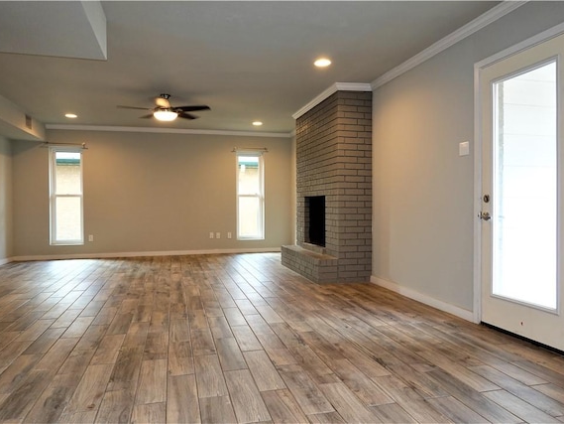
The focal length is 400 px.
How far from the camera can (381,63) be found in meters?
4.36

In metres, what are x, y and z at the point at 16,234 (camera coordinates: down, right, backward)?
(0.43, -5.03, -7.57)

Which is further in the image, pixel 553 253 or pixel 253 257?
pixel 253 257

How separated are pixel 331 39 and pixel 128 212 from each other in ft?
19.2

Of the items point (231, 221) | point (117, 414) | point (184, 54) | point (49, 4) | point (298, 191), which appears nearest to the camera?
point (117, 414)

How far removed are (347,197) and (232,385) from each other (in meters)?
3.34

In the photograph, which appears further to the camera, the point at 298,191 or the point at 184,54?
the point at 298,191

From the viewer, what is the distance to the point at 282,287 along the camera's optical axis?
16.1 ft

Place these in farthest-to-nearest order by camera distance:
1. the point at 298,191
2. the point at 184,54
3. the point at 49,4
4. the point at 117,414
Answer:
the point at 298,191 → the point at 184,54 → the point at 49,4 → the point at 117,414

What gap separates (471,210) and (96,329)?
10.8 feet

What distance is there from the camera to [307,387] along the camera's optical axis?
2.18 m

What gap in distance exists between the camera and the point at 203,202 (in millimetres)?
8431

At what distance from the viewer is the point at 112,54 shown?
13.1 feet

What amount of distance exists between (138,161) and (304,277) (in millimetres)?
4538

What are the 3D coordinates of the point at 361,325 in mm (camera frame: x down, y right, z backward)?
(944, 662, -3352)

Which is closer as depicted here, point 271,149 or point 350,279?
point 350,279

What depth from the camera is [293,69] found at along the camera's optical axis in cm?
452

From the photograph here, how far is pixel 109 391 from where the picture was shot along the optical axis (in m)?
2.15

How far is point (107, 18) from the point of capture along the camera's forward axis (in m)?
3.22

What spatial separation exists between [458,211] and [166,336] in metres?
2.70

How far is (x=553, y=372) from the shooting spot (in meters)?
2.34

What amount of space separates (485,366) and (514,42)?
232 centimetres

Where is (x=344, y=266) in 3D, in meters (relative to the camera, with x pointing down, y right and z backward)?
(0.70, 0.80, -5.16)
